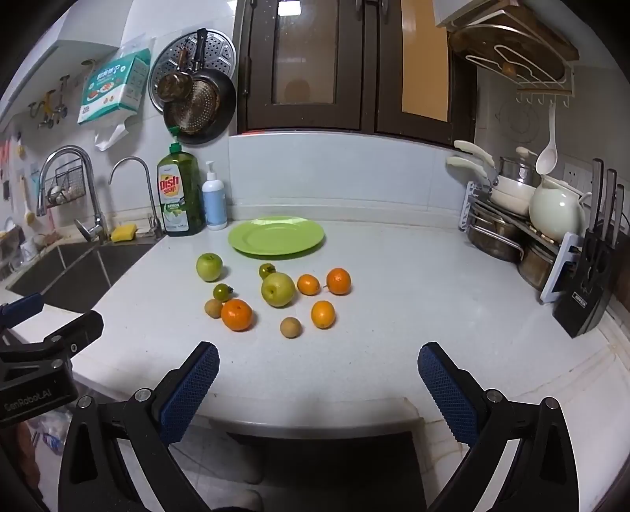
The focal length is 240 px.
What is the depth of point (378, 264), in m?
0.48
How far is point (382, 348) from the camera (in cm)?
29.1
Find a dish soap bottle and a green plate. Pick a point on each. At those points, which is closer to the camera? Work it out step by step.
Dish soap bottle: at (178, 169), depth ~ 48.6 cm
Green plate: at (267, 235), depth ~ 57.0 cm
Depths: 48.6 < 57.0
Answer: dish soap bottle
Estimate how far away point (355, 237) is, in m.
0.59
